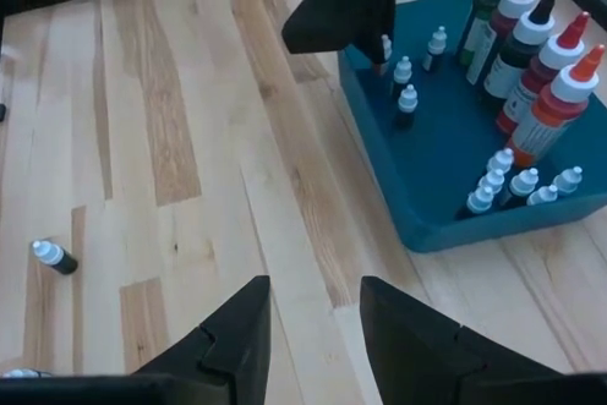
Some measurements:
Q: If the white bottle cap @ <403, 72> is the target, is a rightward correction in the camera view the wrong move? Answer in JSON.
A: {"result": "no"}
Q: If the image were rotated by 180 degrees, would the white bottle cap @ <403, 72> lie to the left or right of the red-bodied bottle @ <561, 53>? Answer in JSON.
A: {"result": "right"}
